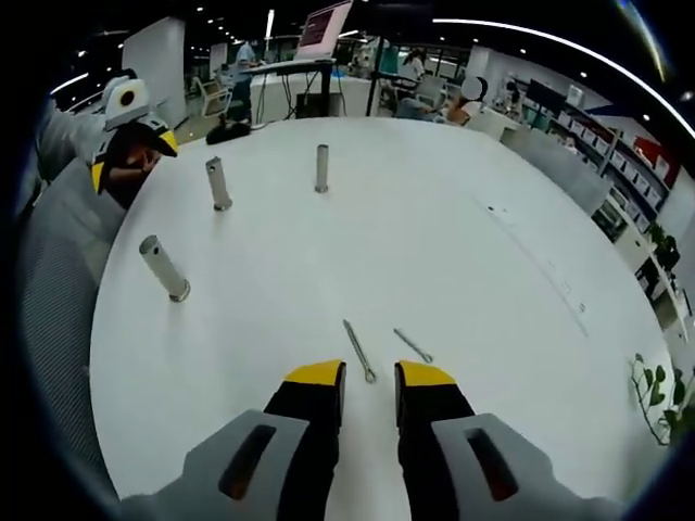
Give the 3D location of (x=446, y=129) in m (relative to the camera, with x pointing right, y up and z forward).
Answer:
(0.299, 0.461, 0.661)

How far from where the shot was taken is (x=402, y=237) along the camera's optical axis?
0.822ft

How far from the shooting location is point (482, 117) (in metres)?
2.477

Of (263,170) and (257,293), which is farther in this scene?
(263,170)

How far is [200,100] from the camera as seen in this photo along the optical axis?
3.143 meters

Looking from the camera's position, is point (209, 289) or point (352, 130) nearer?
point (209, 289)

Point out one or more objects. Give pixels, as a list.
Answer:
- plant [657, 392]

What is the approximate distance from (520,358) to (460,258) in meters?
0.128

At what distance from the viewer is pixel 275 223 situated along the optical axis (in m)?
0.240

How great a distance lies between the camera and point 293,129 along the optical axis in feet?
1.495

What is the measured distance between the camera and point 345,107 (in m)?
1.726

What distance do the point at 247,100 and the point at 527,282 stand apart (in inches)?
139.80

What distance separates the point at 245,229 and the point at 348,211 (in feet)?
0.395

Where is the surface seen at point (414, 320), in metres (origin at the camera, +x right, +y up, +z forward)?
(0.045, -0.049, 0.185)

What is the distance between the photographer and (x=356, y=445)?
115 millimetres

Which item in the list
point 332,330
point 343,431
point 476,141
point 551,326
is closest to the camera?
point 343,431

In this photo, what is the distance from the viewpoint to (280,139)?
0.410 metres

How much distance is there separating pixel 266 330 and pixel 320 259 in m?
0.084
